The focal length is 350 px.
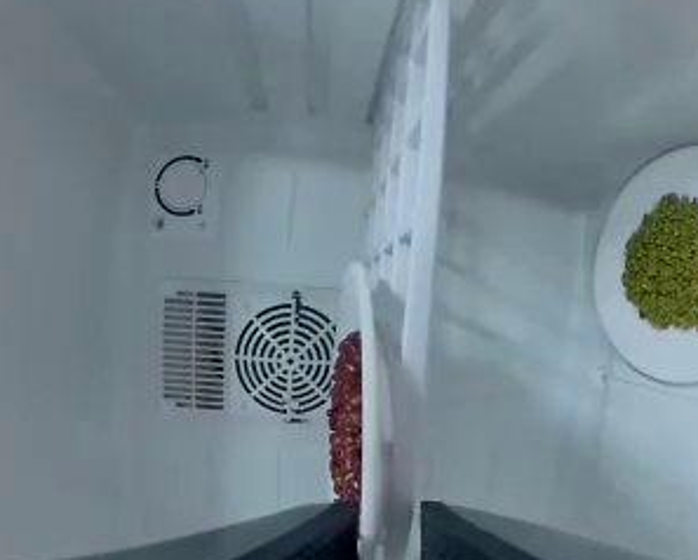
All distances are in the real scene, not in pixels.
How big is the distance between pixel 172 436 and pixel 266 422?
7.7 cm

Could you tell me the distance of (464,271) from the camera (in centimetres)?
27.7

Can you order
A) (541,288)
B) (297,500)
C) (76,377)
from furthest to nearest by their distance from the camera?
(541,288)
(297,500)
(76,377)

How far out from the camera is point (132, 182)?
0.810 feet

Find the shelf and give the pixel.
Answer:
[412,71]

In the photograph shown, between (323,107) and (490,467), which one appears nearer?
(323,107)

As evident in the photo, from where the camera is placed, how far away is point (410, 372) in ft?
0.342

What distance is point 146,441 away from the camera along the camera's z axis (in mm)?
246

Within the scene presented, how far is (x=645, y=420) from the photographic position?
19.2 cm

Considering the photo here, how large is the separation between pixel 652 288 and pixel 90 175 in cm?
37.6

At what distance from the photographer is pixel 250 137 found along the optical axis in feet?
0.848

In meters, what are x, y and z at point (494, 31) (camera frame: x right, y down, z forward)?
(0.064, -0.118, 0.145)

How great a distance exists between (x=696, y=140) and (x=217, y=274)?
1.128 ft

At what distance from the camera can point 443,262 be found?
276 millimetres

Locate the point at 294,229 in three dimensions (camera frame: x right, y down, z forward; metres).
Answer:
(-0.040, -0.038, 0.265)

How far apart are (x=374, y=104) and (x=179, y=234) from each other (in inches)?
6.46

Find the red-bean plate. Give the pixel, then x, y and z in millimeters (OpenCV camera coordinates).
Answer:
(372,518), at (6, 70, 90)

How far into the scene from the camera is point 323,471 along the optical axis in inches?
9.94

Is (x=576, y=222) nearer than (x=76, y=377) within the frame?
No
